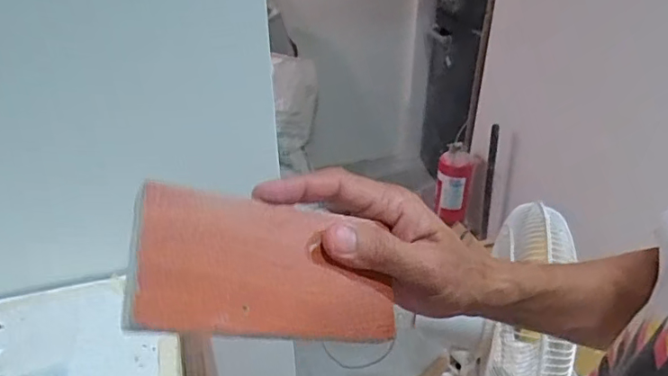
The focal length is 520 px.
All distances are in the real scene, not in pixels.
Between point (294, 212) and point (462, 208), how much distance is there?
2.120 metres

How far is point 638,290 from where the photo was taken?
0.379 meters

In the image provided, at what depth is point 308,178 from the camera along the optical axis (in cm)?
26.5

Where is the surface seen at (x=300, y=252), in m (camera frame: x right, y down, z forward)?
(-0.017, 0.033, 0.257)

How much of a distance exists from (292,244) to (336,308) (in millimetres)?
39

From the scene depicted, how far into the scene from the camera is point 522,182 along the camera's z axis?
2.328m

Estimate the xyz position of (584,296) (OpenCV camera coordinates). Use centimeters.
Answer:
(17.2, 7.6, 35.6)

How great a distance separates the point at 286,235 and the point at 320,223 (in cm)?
2.0

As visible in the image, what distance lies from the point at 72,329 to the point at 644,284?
58.9 cm

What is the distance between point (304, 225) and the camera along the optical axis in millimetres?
264

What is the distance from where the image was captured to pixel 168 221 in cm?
22.8

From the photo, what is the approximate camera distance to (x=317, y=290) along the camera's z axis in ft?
0.827

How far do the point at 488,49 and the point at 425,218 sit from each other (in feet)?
7.217

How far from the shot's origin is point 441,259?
0.277 metres

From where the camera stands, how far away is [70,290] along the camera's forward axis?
65.1cm

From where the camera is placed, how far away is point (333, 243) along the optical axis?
0.257 m

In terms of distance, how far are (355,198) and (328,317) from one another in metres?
0.066

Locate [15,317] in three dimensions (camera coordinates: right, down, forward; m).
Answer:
(-0.384, 0.158, 0.604)
